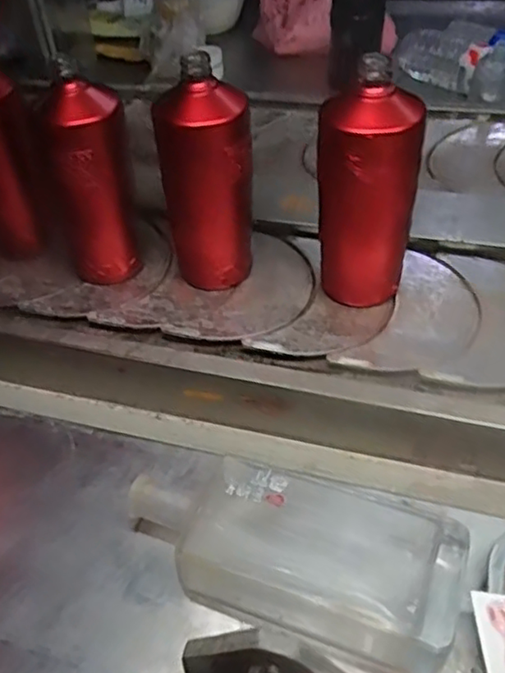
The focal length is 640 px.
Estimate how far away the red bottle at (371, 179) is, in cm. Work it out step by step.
Edge pixels: (376, 52), (360, 306)
Physical size ≈ 22.3 cm
Size in pixels = √((376 - 360)² + (306 - 52)²) = 255 px
Depth = focal length · physical size / size in pixels = 640 · 22.3 / 255 = 56.0 cm
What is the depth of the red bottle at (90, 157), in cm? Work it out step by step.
Edge pixels: (70, 59), (97, 284)
Physical size ≈ 22.4 cm
Size in pixels = √((97 - 70)² + (284 - 59)²) = 227 px
Depth = focal length · physical size / size in pixels = 640 · 22.4 / 227 = 63.2 cm
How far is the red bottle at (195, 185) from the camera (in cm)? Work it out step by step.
Edge pixels: (190, 53), (228, 289)
Physical size ≈ 21.9 cm
Size in pixels = √((228 - 190)² + (289 - 53)²) = 239 px
Depth = focal length · physical size / size in pixels = 640 · 21.9 / 239 = 58.6 cm
